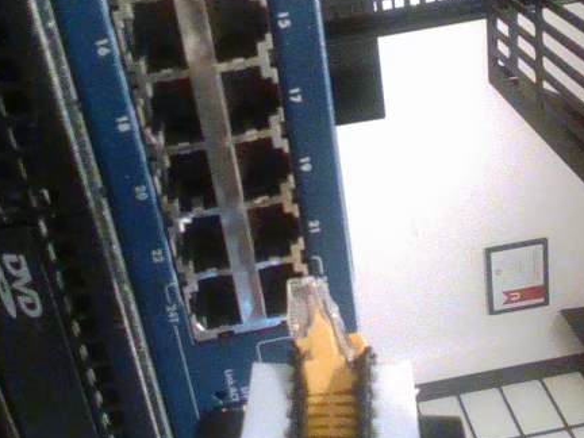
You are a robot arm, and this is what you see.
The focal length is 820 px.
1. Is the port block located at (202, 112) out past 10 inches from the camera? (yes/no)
no
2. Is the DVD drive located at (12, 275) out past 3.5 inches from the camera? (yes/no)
yes
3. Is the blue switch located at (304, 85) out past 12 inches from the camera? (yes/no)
no
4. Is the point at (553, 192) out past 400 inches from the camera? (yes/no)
no
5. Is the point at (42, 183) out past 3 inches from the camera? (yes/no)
yes
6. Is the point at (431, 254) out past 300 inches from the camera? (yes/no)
no
